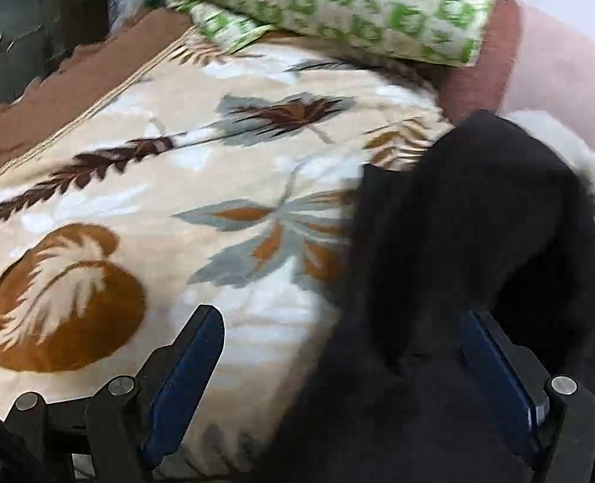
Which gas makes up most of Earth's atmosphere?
Nitrogen
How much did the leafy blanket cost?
I can't tell from a photo.
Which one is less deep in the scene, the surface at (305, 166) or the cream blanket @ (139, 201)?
Of the surface at (305, 166) and the cream blanket @ (139, 201), the camera is closer to the cream blanket @ (139, 201).
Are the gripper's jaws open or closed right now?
They're open.
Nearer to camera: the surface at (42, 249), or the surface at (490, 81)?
Of the surface at (490, 81) and the surface at (42, 249), the one nearer the lens is the surface at (42, 249).
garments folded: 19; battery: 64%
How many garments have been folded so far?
19 garments
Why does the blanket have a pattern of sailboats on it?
It's a leaf pattern, not sailboats.
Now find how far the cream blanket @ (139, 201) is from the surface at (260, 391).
The distance from the surface at (260, 391) to the cream blanket @ (139, 201) is 18.2 centimeters.
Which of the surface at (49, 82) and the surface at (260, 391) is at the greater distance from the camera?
Of the surface at (49, 82) and the surface at (260, 391), the one sitting further away is the surface at (49, 82).
